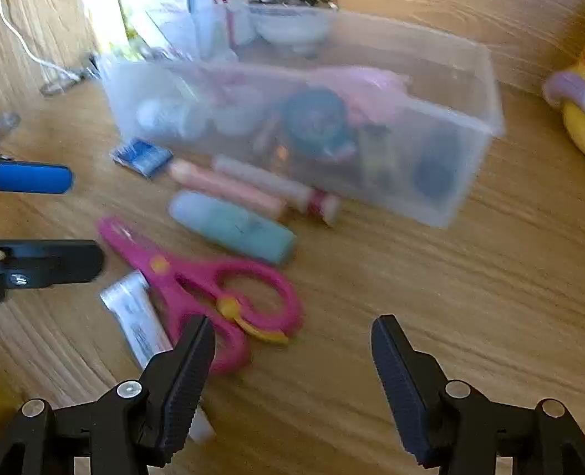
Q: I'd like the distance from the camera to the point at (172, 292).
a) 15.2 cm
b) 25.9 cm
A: a)
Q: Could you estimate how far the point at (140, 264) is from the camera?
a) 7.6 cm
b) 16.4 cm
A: b)
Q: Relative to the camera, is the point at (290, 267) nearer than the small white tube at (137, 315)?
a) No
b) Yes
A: a)
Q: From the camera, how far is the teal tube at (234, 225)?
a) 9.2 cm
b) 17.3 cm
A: b)
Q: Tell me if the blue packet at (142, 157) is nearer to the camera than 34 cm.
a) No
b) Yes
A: b)
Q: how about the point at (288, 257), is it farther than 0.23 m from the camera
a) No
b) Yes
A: a)
